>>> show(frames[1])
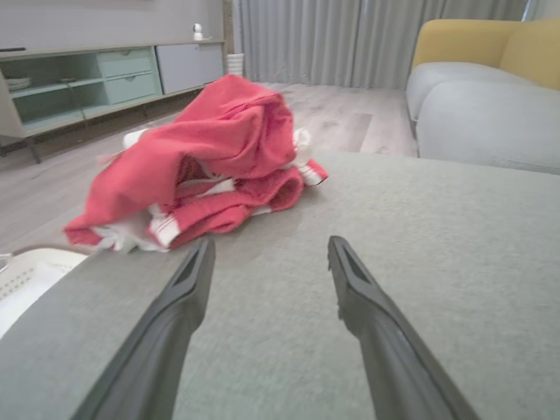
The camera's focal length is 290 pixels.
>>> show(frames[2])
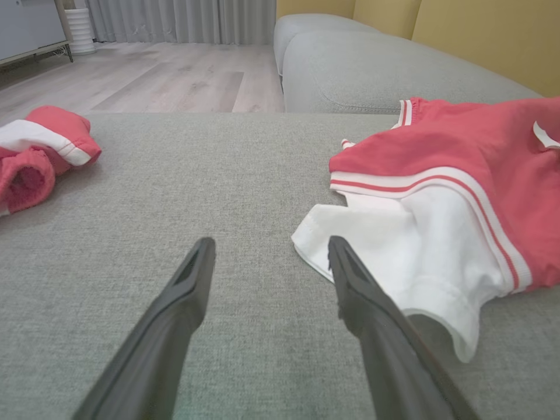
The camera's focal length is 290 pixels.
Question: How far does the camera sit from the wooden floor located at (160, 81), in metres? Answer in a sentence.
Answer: The wooden floor located at (160, 81) sits about 1.87 m away.

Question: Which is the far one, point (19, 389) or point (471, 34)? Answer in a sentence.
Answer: Point (471, 34) is further.

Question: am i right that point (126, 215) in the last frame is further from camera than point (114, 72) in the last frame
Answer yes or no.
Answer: no

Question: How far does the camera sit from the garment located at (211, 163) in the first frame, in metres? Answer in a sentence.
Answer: The garment located at (211, 163) in the first frame sits about 0.24 m away.

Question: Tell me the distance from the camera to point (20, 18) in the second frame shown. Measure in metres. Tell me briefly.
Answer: About 1.74 m.

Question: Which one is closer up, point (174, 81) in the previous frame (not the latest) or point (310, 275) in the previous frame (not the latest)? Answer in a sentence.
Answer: Point (310, 275) in the previous frame (not the latest) is closer.

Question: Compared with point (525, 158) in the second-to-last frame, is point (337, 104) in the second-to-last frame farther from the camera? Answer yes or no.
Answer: yes

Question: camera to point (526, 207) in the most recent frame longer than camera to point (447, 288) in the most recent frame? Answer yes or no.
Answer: yes

